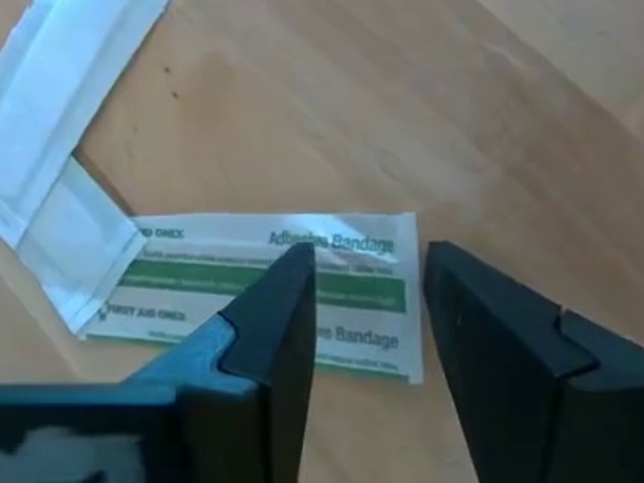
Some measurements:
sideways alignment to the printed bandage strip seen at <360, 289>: left 0.5 centimeters
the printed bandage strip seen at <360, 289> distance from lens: 11.4 centimeters
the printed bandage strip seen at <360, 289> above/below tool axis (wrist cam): down 0.6 centimeters
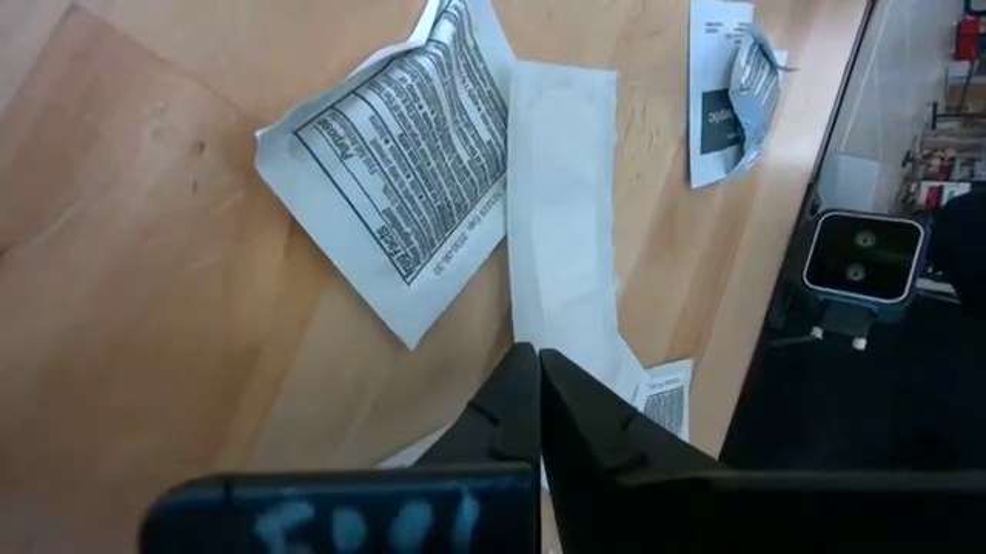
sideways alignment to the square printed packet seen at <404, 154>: left 2.6 centimeters
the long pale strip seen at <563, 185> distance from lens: 11.7 centimeters
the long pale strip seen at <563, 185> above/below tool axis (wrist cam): up 3.7 centimeters
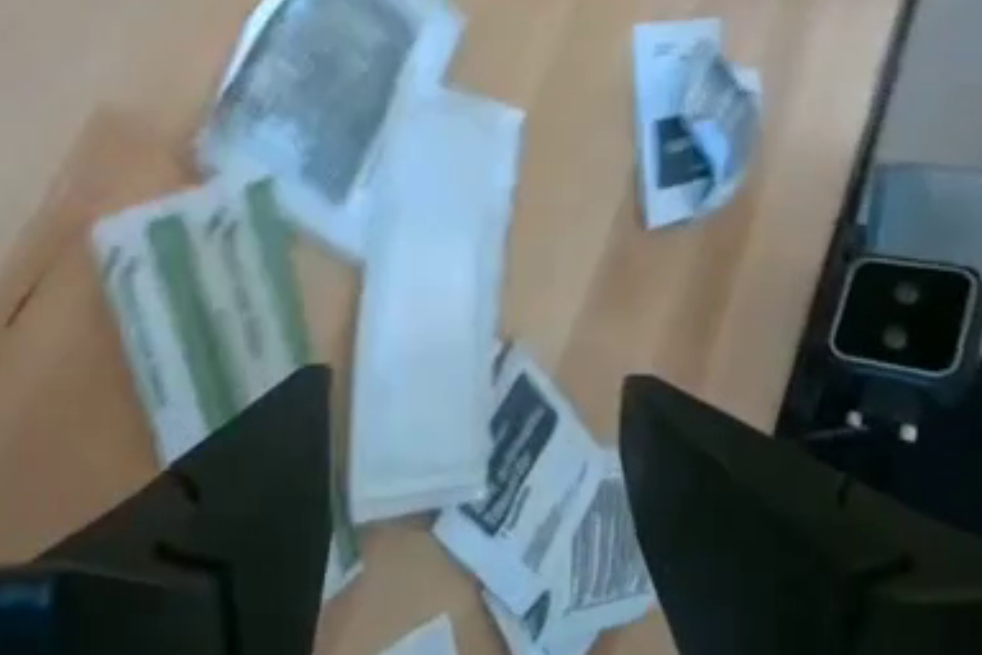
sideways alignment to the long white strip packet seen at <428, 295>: left 0.7 centimeters
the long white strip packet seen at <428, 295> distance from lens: 17.9 centimeters
